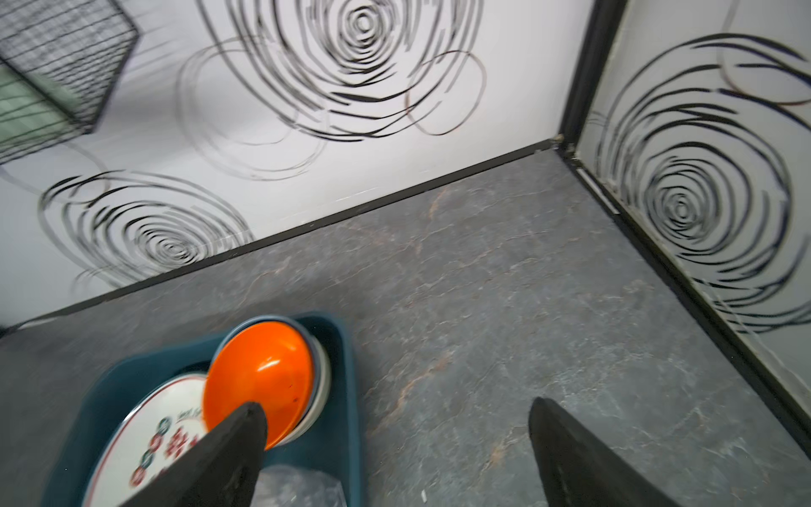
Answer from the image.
Question: In image terms, is the orange bowl at (x=259, y=373) left of the end effector?
(A) No (B) Yes
Answer: (B)

Question: What's the depth to the orange bowl at (x=259, y=373)?
(A) 51.2 cm (B) 30.6 cm
Answer: (B)

